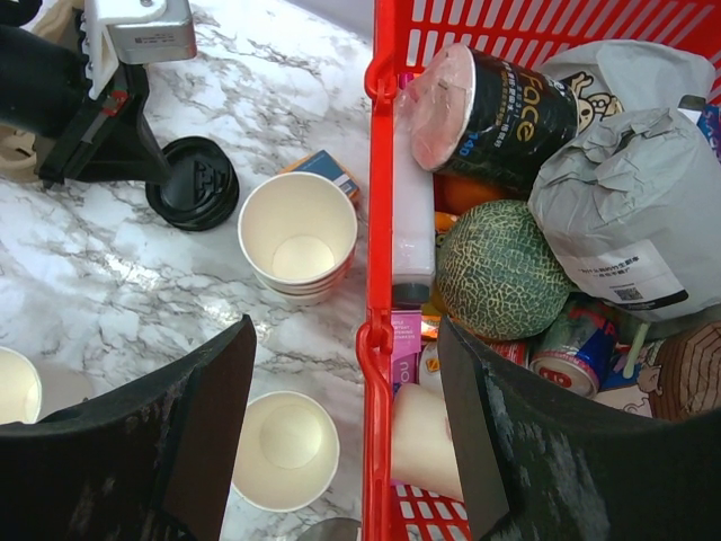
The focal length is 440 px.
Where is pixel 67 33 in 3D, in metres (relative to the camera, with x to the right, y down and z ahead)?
(-0.188, -0.152, 0.277)

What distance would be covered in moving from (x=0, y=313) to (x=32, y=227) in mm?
96

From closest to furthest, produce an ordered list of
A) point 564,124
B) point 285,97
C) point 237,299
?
point 564,124
point 237,299
point 285,97

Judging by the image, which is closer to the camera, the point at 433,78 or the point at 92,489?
the point at 92,489

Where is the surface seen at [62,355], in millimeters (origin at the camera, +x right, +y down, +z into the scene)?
(-305, 84, 443)

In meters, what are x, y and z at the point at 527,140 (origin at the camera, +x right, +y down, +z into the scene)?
(0.126, -0.102, 0.338)

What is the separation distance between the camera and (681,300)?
0.296m

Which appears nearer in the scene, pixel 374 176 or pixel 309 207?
pixel 374 176

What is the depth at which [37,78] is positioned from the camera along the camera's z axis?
24.5cm

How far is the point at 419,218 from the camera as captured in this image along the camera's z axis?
38.2cm

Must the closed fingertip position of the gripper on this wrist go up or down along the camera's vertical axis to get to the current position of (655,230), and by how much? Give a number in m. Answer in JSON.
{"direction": "up", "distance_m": 0.045}

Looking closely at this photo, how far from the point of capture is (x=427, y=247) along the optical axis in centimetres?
37.6

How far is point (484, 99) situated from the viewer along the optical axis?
1.047ft

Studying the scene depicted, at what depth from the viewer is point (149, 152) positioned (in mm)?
333

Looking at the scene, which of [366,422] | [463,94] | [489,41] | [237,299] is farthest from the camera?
[237,299]

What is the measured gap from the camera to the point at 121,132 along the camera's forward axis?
30.2 cm

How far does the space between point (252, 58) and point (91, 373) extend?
0.410m

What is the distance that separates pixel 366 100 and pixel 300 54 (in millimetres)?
105

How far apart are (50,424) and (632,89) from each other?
41.0 cm

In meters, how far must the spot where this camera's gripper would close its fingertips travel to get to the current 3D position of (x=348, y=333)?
0.330

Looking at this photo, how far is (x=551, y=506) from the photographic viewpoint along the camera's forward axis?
0.064 m

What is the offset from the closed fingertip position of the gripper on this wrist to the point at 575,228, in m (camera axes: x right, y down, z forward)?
(0.142, -0.048, 0.133)

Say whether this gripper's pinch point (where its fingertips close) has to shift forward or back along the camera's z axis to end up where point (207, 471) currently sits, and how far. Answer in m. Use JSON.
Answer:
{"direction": "back", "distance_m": 0.046}

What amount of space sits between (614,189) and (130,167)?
0.339m

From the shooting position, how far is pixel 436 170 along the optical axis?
0.364 metres

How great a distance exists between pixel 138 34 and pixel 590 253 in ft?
0.965
